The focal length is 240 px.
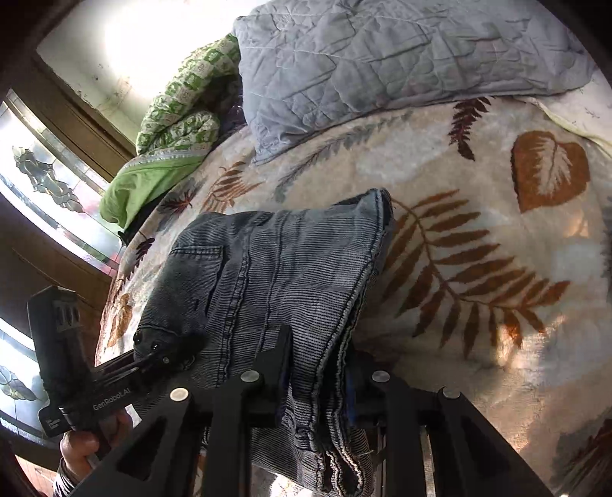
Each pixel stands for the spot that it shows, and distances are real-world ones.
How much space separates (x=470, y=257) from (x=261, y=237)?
156 mm

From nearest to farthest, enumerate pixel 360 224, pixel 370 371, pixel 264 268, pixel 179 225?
pixel 370 371, pixel 360 224, pixel 264 268, pixel 179 225

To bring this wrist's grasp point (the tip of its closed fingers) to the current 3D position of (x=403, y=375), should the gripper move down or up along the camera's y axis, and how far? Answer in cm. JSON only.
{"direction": "down", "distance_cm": 3.0}

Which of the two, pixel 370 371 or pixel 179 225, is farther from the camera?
pixel 179 225

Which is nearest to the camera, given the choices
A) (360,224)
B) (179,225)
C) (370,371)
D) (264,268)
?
(370,371)

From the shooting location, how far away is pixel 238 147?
438mm

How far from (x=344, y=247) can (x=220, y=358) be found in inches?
4.48

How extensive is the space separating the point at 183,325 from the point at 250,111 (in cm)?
33.8

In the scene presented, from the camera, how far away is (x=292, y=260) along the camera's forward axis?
0.146 metres

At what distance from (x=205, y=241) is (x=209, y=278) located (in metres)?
0.042

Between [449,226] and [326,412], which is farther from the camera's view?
[449,226]

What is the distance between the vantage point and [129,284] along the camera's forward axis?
0.419 metres

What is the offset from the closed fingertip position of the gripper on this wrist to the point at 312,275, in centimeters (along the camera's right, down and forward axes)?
(0.0, -3.3, 0.1)

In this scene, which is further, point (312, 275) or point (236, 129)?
point (236, 129)

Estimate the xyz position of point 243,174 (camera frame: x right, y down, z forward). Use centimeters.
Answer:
(-11.8, -16.9, 37.9)

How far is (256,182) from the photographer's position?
0.341 m

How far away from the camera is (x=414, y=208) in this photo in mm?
188

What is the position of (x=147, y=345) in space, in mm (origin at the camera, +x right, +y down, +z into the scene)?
(-144, 66, 163)

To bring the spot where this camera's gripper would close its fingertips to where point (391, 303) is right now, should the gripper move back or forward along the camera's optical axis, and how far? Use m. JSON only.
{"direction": "forward", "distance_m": 0.029}

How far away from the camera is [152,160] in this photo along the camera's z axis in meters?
0.414

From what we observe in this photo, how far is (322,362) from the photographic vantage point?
3.84 inches

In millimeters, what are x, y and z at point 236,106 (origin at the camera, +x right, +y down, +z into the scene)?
(-184, -409, 464)

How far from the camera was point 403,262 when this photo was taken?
6.71 inches

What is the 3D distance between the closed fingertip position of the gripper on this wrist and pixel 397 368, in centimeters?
6.0

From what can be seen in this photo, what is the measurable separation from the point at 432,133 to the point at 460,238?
148 mm

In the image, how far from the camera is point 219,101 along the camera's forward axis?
0.473 metres

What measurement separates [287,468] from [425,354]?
106mm
